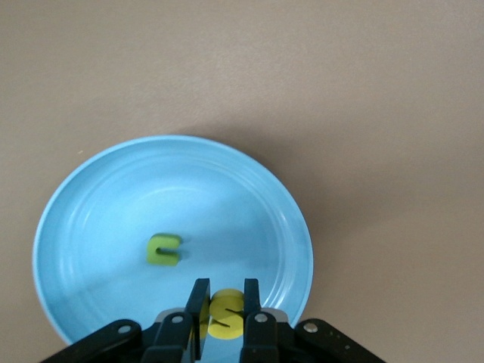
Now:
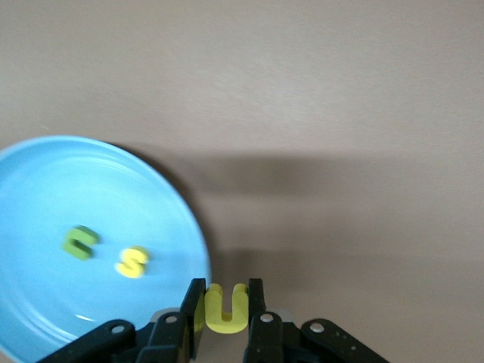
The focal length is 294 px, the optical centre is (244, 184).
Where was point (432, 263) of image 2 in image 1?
out of view
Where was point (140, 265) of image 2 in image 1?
[231, 247]
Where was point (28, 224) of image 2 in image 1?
[103, 252]
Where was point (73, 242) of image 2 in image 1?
[156, 251]
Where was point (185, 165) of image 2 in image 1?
[240, 133]
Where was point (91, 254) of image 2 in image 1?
[179, 256]
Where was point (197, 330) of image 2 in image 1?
on the gripper
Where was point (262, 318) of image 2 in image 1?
on the gripper
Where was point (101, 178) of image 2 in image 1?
[163, 177]
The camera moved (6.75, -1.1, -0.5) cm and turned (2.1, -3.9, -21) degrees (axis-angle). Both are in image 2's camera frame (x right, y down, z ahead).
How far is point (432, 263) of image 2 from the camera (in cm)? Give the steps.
Same point in image 1: out of view, so can't triangulate
Depth by eye: about 21.7 cm
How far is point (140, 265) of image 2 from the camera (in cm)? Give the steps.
Same point in image 1: (231, 247)
Lens distortion: small
Corrected for the turn = (231, 247) rotated by (-2.1, 3.9, 21) degrees = (227, 253)
Disparity in x = 227 - 140 = 87 px
Pixels from centre = 227 - 244 = -17 px
Depth = (focal length * move right - pixels from centre * move ahead) / disparity = (294 * 6.75 - (-17) * (-0.5)) / 87 = (1984.5 - 8.5) / 87 = 1976 / 87 = 22.7 cm
